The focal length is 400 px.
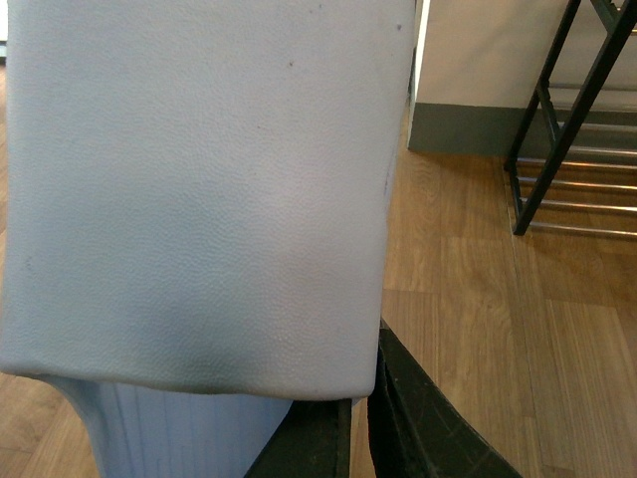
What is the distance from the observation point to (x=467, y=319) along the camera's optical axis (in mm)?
642

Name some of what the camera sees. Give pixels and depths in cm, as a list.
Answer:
- pale blue rubber slide [199, 200]: 6.2 cm

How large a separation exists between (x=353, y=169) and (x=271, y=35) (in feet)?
0.083

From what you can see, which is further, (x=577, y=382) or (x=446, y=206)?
(x=446, y=206)

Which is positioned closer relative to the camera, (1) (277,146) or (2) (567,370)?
(1) (277,146)

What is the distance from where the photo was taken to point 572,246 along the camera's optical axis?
0.716 metres

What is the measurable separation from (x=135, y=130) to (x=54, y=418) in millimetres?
673

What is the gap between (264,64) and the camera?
6.3 cm

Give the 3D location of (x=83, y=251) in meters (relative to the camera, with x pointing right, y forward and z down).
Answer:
(-0.038, 0.064, 0.001)

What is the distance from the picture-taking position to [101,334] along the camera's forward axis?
0.063 m

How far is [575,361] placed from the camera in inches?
23.38

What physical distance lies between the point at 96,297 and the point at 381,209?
5.1 centimetres

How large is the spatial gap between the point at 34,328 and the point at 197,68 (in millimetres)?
50

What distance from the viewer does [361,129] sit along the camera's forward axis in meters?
0.069

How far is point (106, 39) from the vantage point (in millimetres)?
62

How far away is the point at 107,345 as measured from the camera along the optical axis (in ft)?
0.208

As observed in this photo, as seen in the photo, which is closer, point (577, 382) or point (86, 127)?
point (86, 127)

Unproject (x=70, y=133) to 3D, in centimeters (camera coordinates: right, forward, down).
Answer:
(-4.0, 6.4, -1.8)
